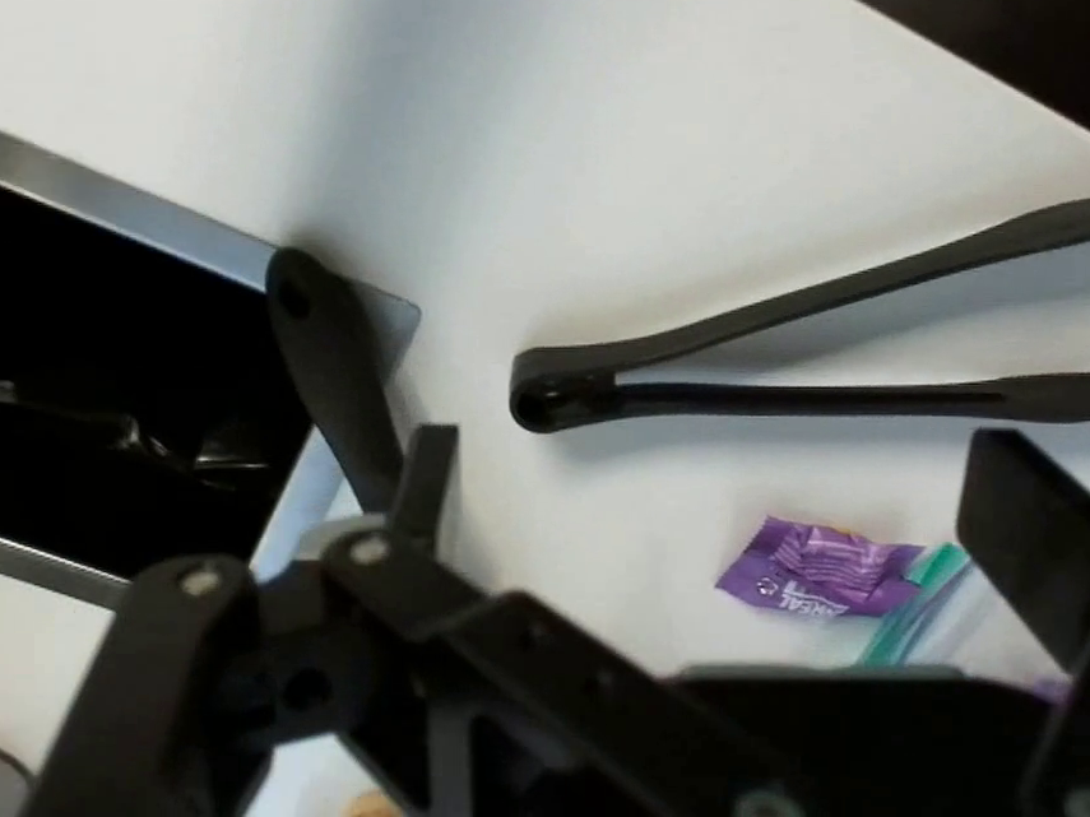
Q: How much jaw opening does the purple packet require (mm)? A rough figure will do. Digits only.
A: 37
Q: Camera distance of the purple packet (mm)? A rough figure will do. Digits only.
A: 372
